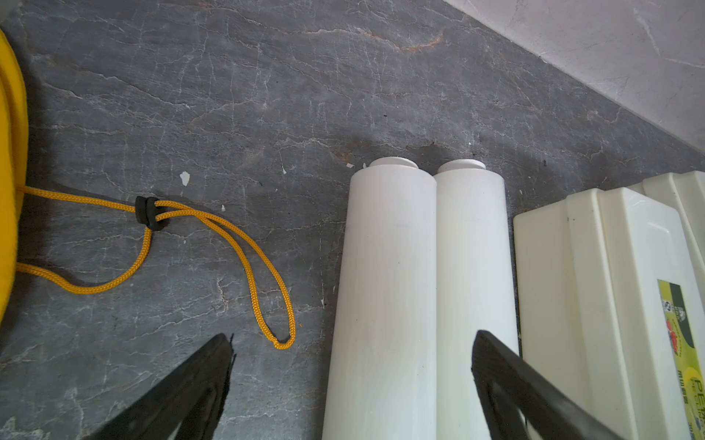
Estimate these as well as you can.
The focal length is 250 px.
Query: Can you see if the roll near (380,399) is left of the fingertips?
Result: No.
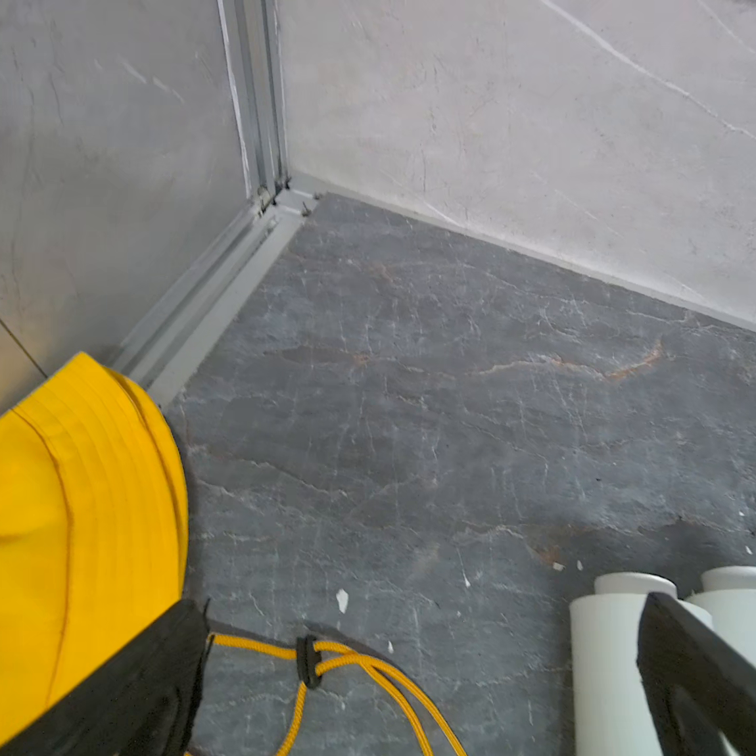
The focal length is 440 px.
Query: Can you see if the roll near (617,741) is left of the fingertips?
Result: No.
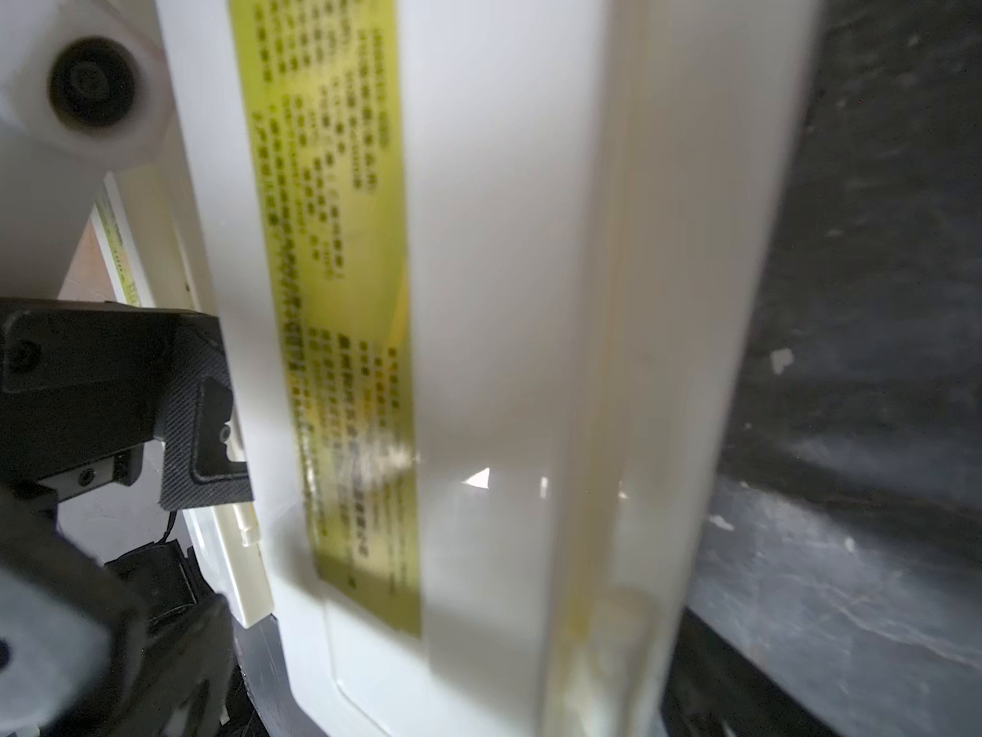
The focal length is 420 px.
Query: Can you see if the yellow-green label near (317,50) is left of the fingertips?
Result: Yes.
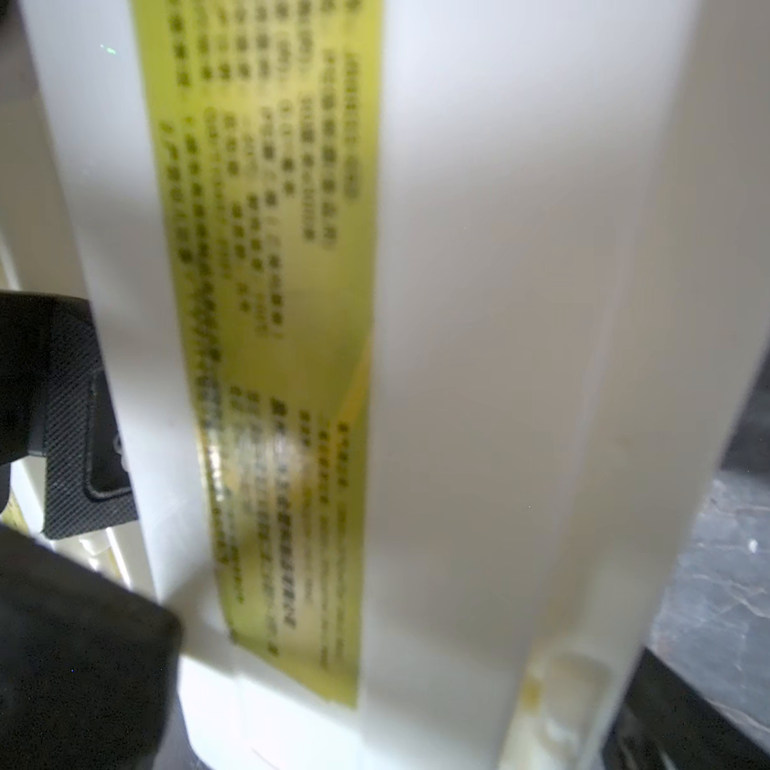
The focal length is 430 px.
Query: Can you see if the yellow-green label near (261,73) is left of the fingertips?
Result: Yes.
